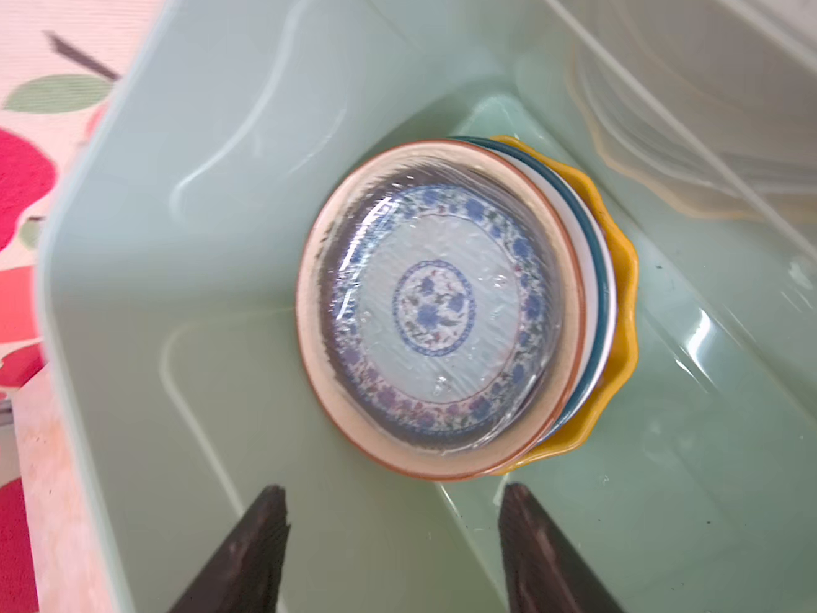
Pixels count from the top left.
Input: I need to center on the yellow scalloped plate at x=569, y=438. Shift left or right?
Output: right
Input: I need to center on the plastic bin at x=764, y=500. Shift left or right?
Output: right
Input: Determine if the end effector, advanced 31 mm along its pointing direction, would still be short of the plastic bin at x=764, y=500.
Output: yes
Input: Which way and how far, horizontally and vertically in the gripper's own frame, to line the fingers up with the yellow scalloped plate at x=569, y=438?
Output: right 102 mm / down 96 mm
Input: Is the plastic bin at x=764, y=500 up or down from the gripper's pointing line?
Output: down
